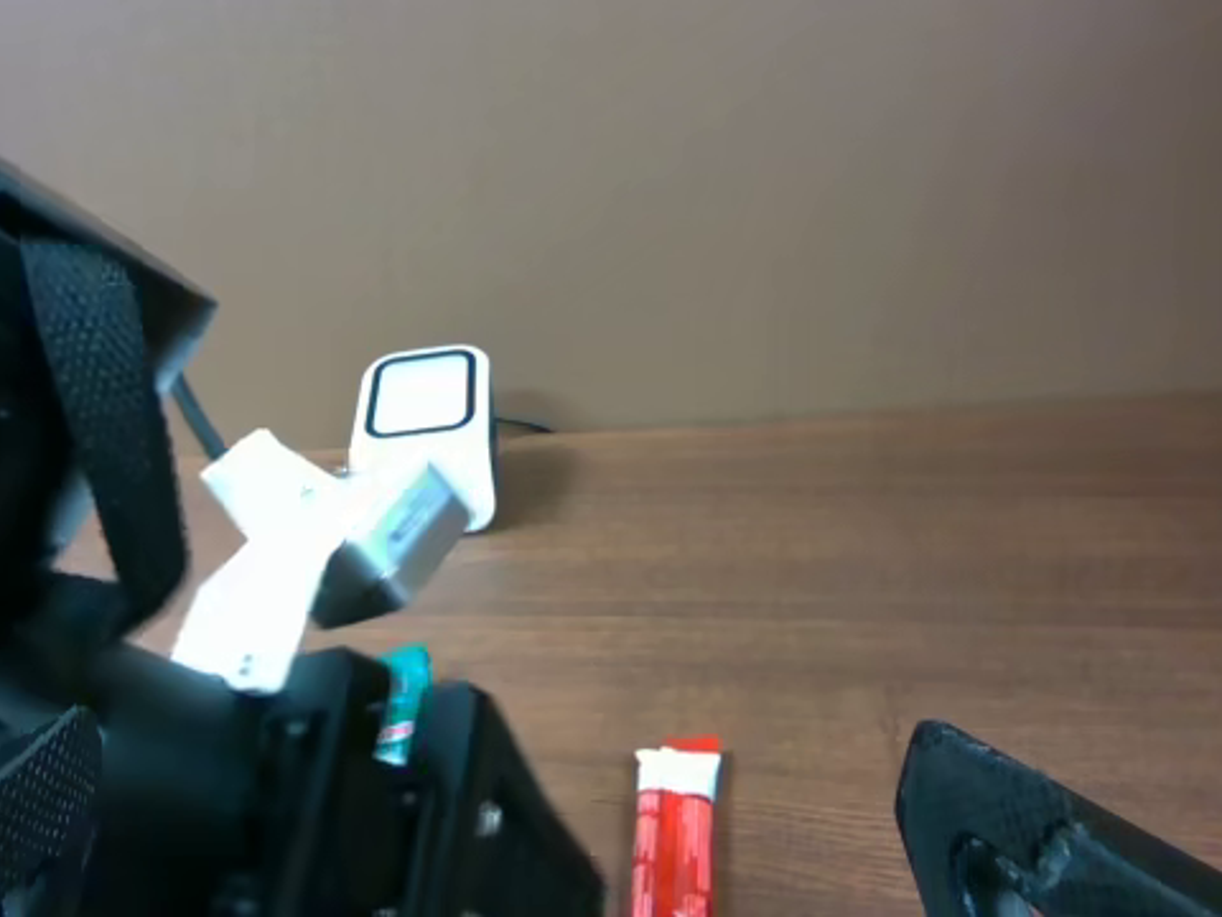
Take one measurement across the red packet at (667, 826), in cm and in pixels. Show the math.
Actual span ≈ 2.6 cm
Endpoints: (637, 825), (711, 828)
Apparent span = √((711 - 637)² + (828 - 825)²) = 74 px
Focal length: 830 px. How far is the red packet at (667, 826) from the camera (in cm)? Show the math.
Depth = focal length × actual span / apparent span = 830 × 2.6 / 74 = 29.2 cm
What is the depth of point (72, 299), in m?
0.117
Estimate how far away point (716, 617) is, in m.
0.410
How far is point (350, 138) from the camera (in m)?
0.570
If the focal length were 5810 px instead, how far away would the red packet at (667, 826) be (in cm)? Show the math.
Depth = focal length × actual span / apparent span = 5810 × 2.6 / 74 = 204.1 cm
